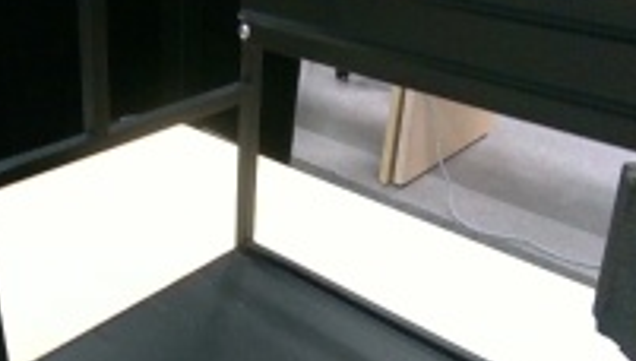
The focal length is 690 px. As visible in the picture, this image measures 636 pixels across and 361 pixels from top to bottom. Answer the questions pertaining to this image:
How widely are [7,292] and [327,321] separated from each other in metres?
0.20

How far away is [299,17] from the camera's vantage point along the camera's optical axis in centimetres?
37.1

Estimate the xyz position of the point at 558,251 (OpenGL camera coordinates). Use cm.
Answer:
(55.5, -16.5, -176.6)

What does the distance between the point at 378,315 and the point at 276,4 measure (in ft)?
0.62

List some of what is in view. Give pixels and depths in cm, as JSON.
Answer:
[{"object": "top shelf", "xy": [552, 52], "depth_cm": 30.3}]

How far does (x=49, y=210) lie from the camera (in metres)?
0.51

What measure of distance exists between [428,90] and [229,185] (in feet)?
0.90

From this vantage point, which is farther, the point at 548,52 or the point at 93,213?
the point at 93,213

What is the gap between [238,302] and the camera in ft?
1.39

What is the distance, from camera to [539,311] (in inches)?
18.55

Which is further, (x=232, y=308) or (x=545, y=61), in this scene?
(x=232, y=308)

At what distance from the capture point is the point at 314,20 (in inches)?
14.39

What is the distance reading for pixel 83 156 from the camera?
0.33m

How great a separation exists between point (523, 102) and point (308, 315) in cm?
17.8

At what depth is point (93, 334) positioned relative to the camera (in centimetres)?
37.7

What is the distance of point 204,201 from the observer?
554mm

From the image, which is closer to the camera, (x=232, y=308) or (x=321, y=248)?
(x=232, y=308)

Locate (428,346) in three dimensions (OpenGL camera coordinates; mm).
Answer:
(58, -91, -403)
